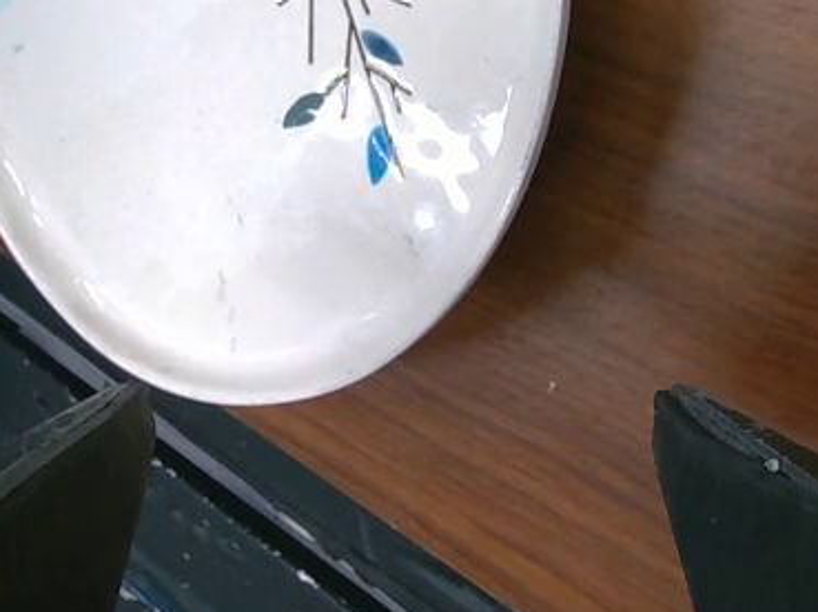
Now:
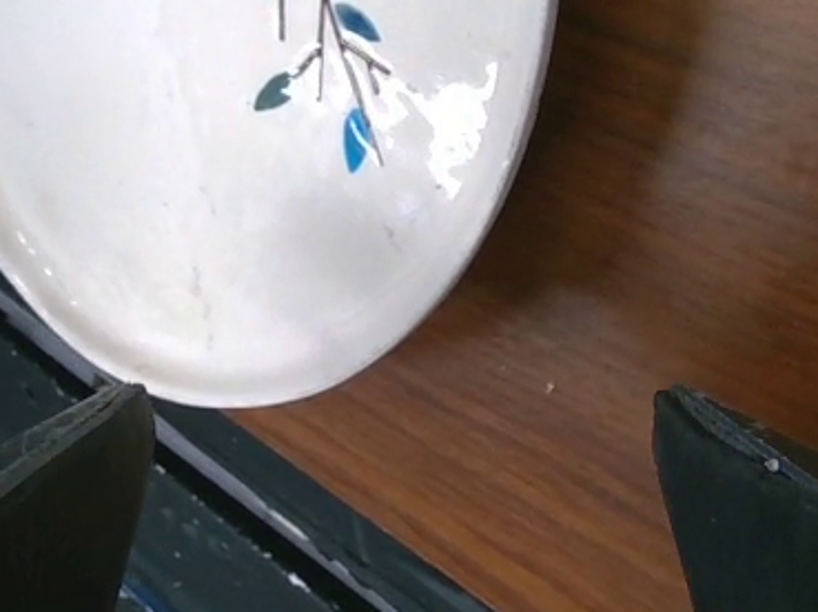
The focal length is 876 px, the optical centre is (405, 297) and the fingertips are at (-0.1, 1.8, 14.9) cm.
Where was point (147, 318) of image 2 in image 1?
[172, 322]
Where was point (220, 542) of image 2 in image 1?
[230, 542]
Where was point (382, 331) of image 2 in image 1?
[394, 336]
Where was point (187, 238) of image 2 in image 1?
[213, 246]
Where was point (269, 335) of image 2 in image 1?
[286, 339]
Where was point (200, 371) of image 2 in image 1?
[221, 371]
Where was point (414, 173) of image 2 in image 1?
[432, 186]
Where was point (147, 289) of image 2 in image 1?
[173, 294]
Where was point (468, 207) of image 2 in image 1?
[482, 218]
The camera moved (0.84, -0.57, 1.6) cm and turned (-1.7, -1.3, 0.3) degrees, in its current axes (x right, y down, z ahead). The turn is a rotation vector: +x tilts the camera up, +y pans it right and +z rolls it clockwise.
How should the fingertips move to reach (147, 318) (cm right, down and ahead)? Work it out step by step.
In image 1: (172, 322)
Lens distortion: small
Without the rotation = (172, 322) rotated by (1.7, 1.3, -0.3) degrees = (193, 297)
Shift in x = 193 − 147 = 46 px
Pixels from centre = 193 − 405 = -212 px
Depth = (focal length × move right − pixels from centre × move ahead) / shift = (876 × 0.84 − (-212) × 1.6) / 46 = (735.84 − (-339.2)) / 46 = 1075.04 / 46 = 23.4 cm
Right of the camera = (x − centre x) × depth / focal length = (147 − 405) × 23.4 / 876 = -6.9 cm
Down from the camera = (y − centre y) × depth / focal length = (318 − 297) × 23.4 / 876 = 0.6 cm
Offset = (right, down, depth) − fingertips = (-6.9, 0.6, 23.4) − (-0.1, 1.8, 14.9) = (-6.8, -1.2, 8.5) cm
Between the fingers? no
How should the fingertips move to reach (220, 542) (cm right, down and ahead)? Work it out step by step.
In image 1: (230, 542)
Lens distortion: small
Without the rotation = (230, 542) rotated by (1.7, 1.3, -0.3) degrees = (253, 514)
Shift in x = 253 − 220 = 33 px
Pixels from centre = 253 − 405 = -152 px
Depth = (focal length × move right − pixels from centre × move ahead) / shift = (876 × 0.84 − (-152) × 1.6) / 33 = (735.84 − (-243.2)) / 33 = 979.04 / 33 = 29.7 cm
Right of the camera = (x − centre x) × depth / focal length = (220 − 405) × 29.7 / 876 = -6.3 cm
Down from the camera = (y − centre y) × depth / focal length = (542 − 297) × 29.7 / 876 = 8.3 cm
Offset = (right, down, depth) − fingertips = (-6.3, 8.3, 29.7) − (-0.1, 1.8, 14.9) = (-6.2, 6.5, 14.8) cm
Between the fingers? no
